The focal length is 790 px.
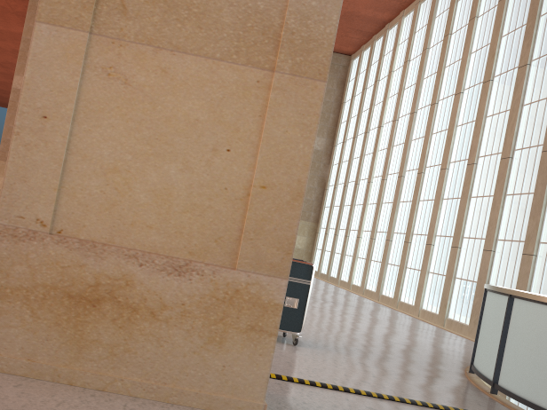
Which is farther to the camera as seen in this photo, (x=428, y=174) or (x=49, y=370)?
(x=428, y=174)

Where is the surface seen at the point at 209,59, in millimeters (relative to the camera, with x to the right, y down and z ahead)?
(-661, -1492, 8024)

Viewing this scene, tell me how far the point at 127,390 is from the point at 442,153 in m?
31.4

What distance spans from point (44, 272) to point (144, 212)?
3.83ft

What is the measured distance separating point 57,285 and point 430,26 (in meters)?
38.5

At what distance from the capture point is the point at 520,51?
31034mm

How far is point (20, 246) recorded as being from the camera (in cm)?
771

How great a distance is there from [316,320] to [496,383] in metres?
7.39

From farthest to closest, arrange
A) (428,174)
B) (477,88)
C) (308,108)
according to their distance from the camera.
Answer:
(428,174) > (477,88) > (308,108)

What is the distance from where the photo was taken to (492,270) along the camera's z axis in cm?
2942

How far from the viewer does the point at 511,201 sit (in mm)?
28975

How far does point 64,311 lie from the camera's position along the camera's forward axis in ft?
25.5

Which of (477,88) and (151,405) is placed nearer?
(151,405)

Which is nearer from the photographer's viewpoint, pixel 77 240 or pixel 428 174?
pixel 77 240

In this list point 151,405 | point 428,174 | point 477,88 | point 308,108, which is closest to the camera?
point 151,405

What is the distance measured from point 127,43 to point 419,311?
29762 millimetres

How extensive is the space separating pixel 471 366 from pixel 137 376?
9.15 meters

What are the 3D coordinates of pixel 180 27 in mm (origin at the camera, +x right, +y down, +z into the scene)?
(-949, -1816, 7992)

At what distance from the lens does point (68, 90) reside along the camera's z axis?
307 inches

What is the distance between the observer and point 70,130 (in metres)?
7.83

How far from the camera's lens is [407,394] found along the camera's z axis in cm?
1150

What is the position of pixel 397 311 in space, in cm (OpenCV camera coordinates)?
(472, 410, 3049)

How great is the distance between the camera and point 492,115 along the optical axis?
32.4 m
